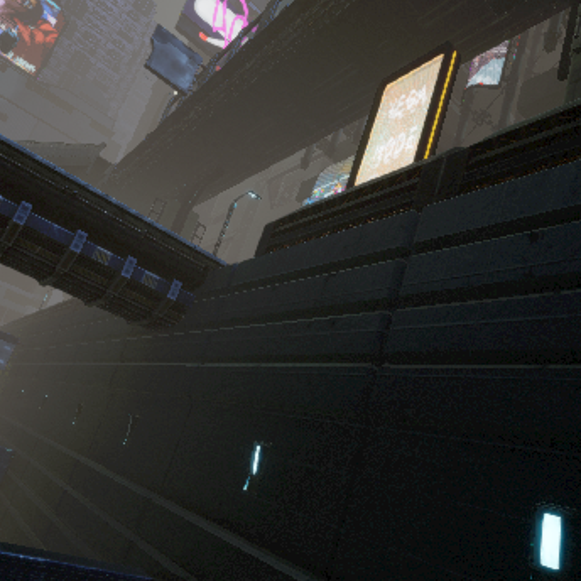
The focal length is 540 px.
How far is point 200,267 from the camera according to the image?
15940 millimetres

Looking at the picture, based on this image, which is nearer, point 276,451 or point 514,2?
point 276,451

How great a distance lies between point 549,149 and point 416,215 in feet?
7.17

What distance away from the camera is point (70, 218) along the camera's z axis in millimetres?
13297

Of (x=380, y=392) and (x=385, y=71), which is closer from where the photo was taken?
(x=380, y=392)

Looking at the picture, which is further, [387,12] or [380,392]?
[387,12]

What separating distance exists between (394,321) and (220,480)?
488cm

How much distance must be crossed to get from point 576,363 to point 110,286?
11.3m

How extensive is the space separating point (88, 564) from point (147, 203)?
34959 millimetres

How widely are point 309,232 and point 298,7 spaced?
13060 millimetres

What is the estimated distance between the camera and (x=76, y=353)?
75.3 ft

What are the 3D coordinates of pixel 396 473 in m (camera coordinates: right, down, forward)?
(1.43, 2.48, 7.11)

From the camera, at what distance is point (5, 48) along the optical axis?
210 ft

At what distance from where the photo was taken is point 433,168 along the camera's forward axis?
9975 mm

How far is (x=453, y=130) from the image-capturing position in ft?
108

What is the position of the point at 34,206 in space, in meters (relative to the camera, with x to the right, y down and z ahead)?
(-6.06, -1.94, 13.08)

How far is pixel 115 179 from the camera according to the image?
39584 mm

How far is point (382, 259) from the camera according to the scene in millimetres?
9396

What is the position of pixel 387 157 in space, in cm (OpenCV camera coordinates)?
(550, -737, 3091)

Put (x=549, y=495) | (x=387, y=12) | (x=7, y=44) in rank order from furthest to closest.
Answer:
(x=7, y=44)
(x=387, y=12)
(x=549, y=495)

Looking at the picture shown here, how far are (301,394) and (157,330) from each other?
27.4 feet

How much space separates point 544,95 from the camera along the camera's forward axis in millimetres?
23748

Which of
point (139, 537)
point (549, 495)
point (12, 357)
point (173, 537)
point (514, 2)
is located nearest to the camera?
point (549, 495)
